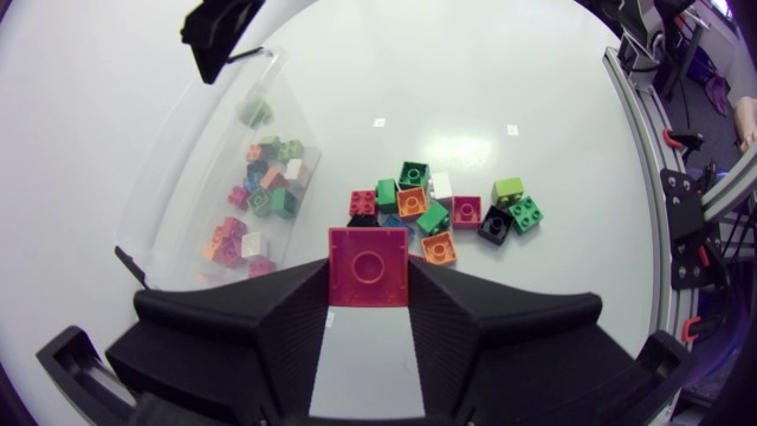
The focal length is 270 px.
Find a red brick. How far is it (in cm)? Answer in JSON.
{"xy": [368, 251], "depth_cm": 10.6}
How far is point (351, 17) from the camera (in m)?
0.590
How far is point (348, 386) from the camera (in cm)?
24.6
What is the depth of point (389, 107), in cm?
40.3
